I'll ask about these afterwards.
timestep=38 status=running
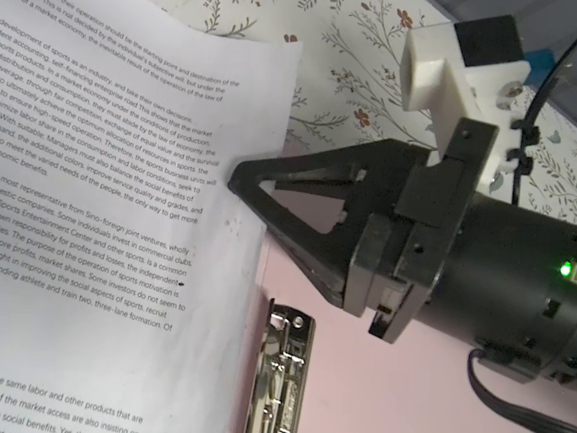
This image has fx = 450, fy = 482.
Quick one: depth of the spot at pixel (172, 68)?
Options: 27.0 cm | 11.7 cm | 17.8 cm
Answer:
27.0 cm
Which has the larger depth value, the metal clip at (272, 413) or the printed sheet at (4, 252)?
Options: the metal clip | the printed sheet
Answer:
the metal clip
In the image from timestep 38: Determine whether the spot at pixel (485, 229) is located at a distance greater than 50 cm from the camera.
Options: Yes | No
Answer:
No
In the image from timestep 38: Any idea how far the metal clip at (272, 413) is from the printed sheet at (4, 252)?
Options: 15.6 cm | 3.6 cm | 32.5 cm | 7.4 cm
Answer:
15.6 cm
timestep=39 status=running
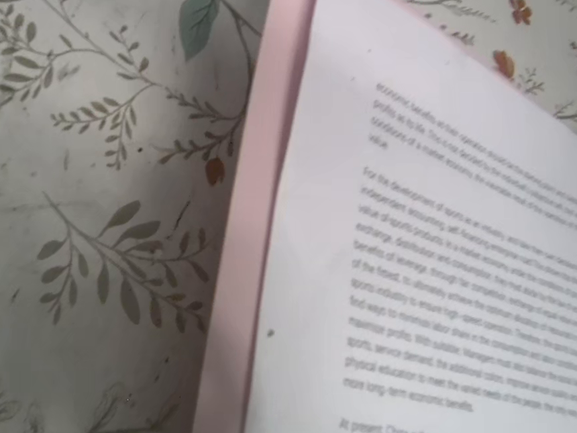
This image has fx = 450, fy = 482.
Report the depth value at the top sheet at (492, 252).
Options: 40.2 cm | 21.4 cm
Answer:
21.4 cm
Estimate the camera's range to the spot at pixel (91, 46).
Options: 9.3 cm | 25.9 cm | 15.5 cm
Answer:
15.5 cm
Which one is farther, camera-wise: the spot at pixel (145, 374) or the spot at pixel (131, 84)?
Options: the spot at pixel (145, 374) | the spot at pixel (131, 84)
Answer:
the spot at pixel (131, 84)
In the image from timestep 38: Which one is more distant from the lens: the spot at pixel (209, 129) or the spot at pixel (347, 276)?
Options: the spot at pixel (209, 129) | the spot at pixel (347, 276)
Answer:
the spot at pixel (209, 129)
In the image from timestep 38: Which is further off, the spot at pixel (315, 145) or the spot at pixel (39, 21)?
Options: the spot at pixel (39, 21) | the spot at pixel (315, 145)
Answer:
the spot at pixel (315, 145)
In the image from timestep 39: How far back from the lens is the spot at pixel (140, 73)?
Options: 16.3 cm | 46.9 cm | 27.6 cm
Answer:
16.3 cm
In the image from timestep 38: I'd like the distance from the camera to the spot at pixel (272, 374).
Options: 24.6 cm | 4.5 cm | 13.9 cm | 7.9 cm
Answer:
24.6 cm
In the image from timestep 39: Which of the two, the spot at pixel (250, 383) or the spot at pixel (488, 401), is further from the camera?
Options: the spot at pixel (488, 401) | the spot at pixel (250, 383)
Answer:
the spot at pixel (488, 401)
